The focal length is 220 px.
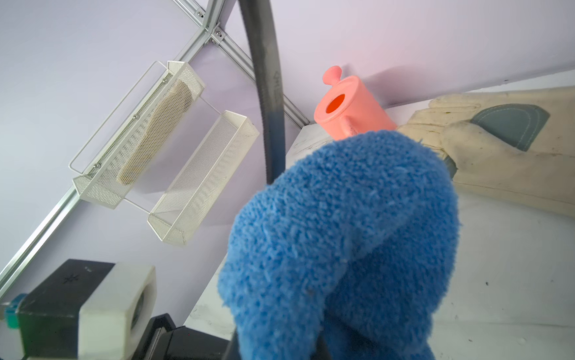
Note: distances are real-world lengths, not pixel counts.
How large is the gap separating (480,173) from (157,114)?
532 mm

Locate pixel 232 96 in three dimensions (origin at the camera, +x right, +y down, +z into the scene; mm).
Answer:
(-168, -237, 659)

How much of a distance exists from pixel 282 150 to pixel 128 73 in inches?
25.61

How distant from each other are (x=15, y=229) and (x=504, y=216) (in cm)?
85.2

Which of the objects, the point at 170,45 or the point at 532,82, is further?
the point at 170,45

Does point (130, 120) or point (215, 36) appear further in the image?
point (215, 36)

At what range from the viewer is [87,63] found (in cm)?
48.6

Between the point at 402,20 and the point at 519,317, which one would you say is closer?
the point at 519,317

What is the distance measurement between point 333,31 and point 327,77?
2.99 inches

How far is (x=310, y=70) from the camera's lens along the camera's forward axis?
548 millimetres

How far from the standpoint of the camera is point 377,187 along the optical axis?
0.225 ft

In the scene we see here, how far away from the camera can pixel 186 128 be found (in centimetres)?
59.6

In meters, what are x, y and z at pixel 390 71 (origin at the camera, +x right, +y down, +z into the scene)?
(0.194, -0.192, 0.425)

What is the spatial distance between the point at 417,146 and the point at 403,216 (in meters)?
0.024

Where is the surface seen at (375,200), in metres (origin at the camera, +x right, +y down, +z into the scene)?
(0.025, 0.006, 0.067)

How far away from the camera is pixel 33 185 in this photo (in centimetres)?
46.4

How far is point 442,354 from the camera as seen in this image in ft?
0.704

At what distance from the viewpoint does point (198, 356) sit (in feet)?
0.489

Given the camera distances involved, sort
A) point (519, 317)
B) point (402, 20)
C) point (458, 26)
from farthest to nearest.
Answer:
point (402, 20)
point (458, 26)
point (519, 317)

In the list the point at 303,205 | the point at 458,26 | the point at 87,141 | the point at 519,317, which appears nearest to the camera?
the point at 303,205

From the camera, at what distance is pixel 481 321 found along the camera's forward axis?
0.681 feet

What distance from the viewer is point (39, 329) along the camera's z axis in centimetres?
8.7

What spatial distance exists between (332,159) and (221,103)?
0.648 meters
